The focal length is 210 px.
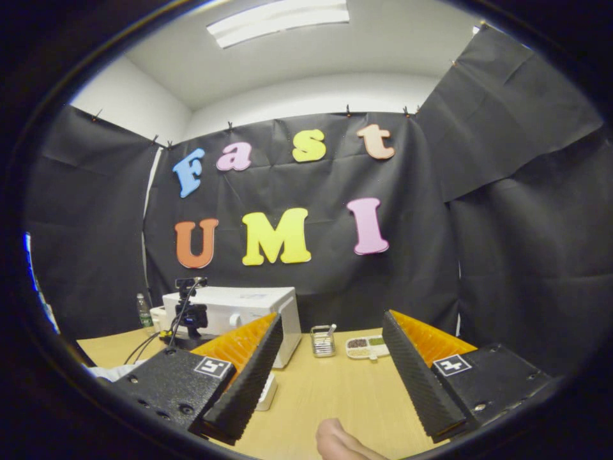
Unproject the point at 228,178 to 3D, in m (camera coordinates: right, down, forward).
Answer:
(-0.469, -0.349, 1.139)

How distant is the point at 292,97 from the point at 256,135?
92.1 cm

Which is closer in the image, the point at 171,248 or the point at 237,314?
the point at 237,314

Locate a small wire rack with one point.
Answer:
(322, 340)

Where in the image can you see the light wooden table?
(347, 395)

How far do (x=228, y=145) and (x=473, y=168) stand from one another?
139.0 centimetres

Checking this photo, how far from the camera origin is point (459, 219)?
73.2 cm

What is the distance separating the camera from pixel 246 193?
43.06 inches

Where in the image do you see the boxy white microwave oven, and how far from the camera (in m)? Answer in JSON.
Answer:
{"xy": [246, 312], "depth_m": 0.503}

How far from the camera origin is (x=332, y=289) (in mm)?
908

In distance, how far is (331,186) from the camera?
102.2cm

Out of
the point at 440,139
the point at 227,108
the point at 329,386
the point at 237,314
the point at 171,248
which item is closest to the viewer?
the point at 329,386

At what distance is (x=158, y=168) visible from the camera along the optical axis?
1.209m

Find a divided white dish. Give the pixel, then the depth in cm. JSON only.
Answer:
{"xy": [366, 346], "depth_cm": 55.6}

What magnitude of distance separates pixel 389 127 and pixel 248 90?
1.950 metres

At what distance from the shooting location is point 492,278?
0.498 metres

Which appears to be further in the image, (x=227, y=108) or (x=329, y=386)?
(x=227, y=108)

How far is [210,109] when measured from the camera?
1866 mm

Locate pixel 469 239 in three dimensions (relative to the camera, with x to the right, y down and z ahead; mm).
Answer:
(677, 40, 663)

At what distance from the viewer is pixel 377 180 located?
974mm

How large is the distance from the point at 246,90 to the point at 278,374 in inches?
113.66
